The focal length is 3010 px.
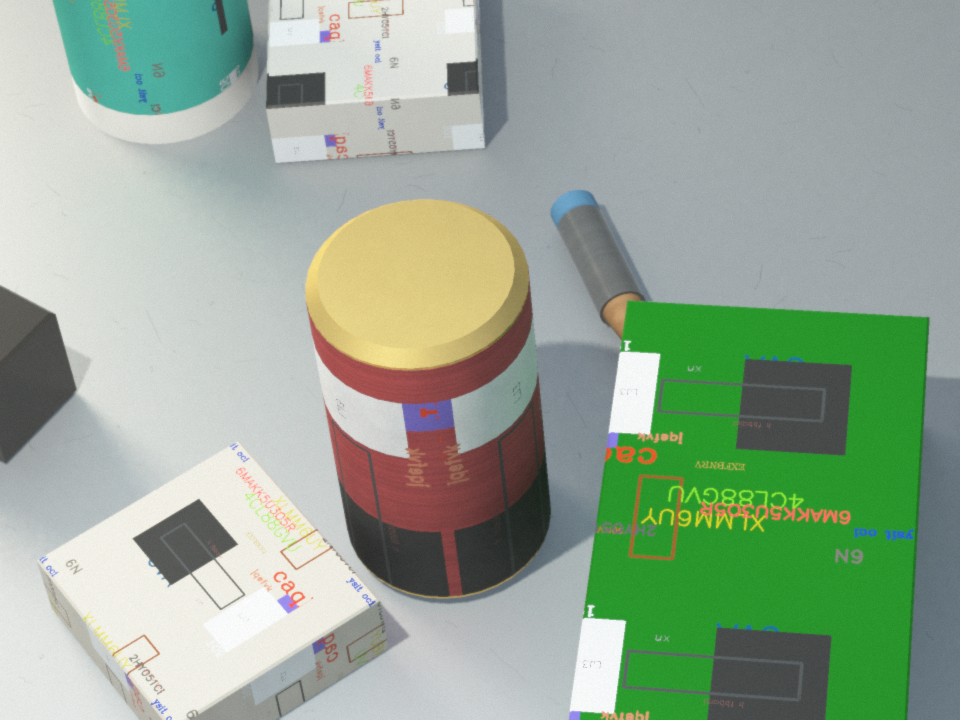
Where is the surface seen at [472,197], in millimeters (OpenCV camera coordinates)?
(-3, -58, 1064)

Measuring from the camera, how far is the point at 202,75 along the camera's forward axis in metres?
1.07

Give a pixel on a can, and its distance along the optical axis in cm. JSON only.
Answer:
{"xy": [432, 395], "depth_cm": 87.1}

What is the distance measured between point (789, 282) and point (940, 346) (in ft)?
0.19

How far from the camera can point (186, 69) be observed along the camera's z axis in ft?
3.50

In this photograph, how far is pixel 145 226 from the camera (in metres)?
1.07

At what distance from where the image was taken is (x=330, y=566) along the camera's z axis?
3.054ft

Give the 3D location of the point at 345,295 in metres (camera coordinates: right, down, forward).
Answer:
(-0.039, -0.019, 0.876)

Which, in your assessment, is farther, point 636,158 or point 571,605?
point 636,158

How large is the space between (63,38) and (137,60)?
0.04 m

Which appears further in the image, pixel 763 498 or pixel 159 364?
pixel 159 364

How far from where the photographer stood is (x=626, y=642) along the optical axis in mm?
871

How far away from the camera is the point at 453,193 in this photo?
106.6cm

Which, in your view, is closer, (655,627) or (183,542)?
(655,627)

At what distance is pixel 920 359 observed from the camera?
0.93 meters

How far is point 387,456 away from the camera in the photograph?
896 mm

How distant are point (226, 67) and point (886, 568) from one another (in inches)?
13.16

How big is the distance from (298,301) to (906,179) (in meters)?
0.22
